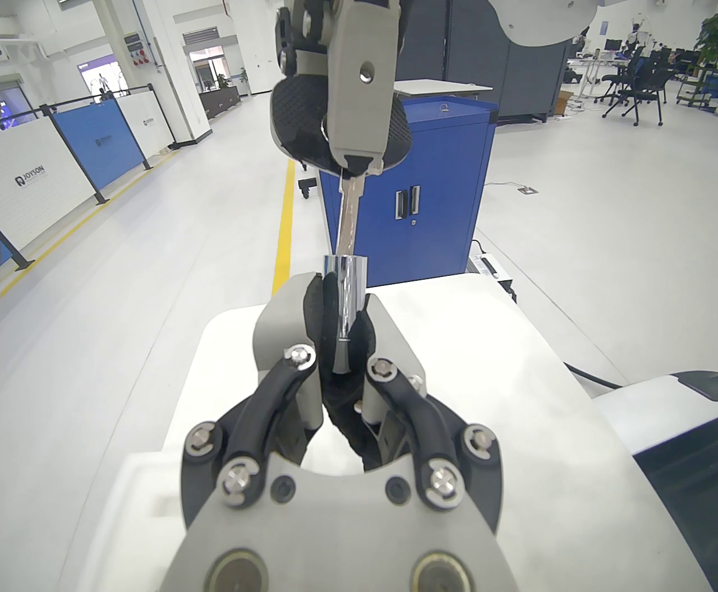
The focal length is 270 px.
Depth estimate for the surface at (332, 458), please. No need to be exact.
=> 34 cm.
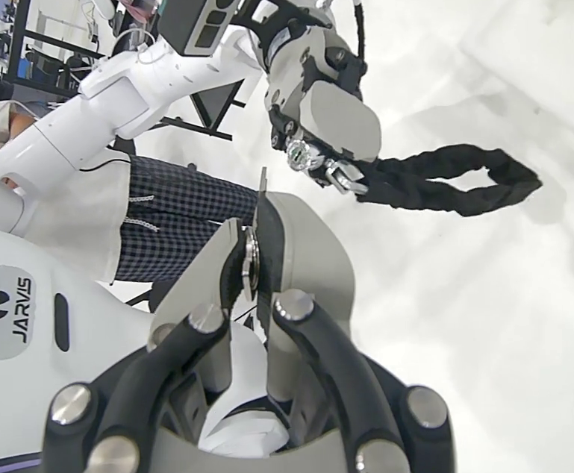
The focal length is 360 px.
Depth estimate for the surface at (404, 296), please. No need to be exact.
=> 54 cm.
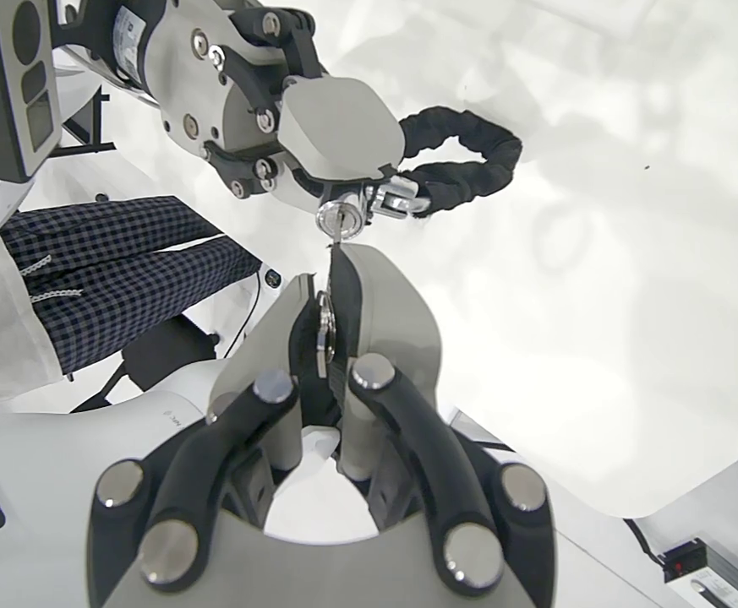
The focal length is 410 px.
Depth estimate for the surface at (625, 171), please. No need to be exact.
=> 35 cm.
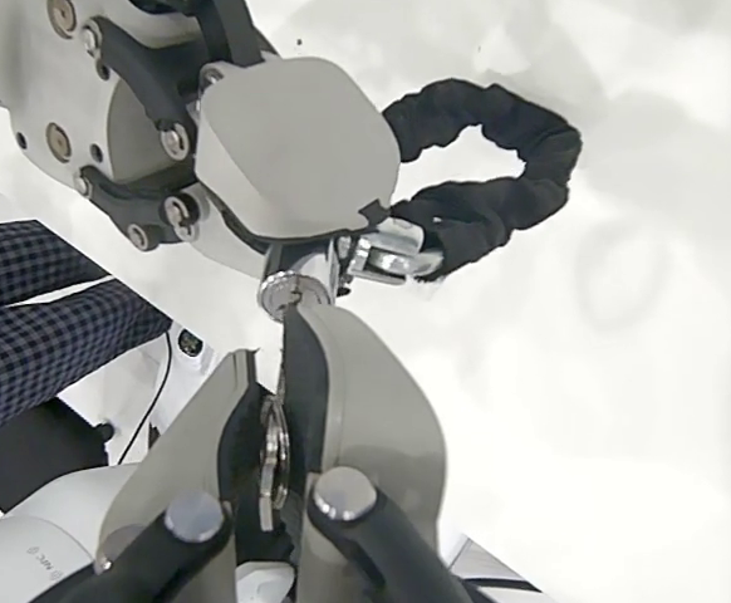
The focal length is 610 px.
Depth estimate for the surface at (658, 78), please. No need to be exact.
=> 36 cm.
